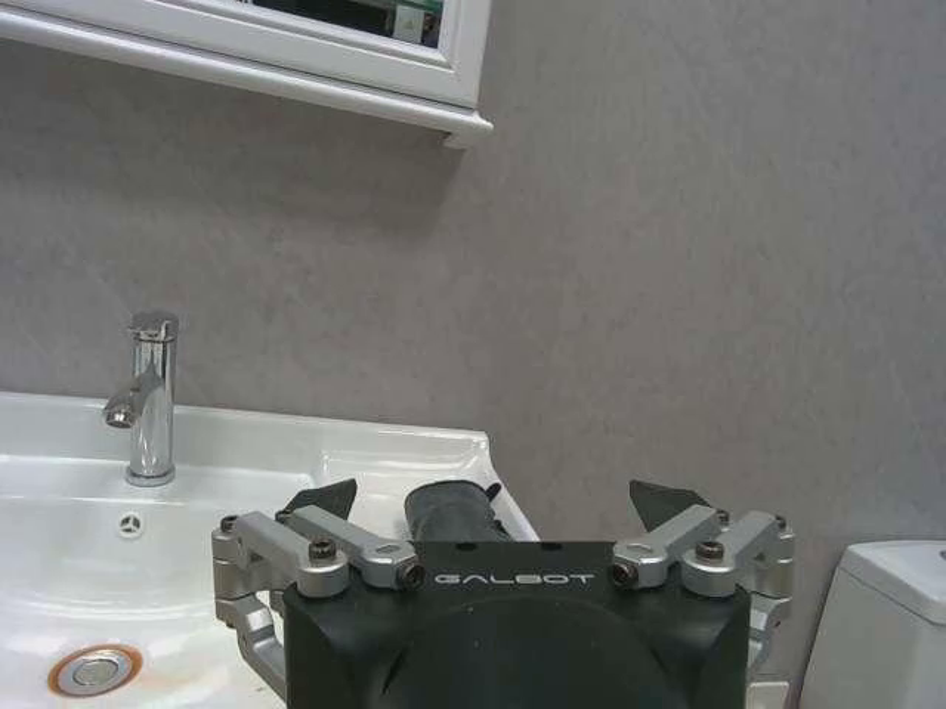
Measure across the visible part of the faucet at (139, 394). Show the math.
Physical size ≈ 19.7 cm
Opposite edges: (137, 485), (142, 312)
Size in pixels = √((142 − 137)² + (485 − 312)²) = 173 px
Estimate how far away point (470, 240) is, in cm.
76.0
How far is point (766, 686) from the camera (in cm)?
101.0
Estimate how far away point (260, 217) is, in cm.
69.5
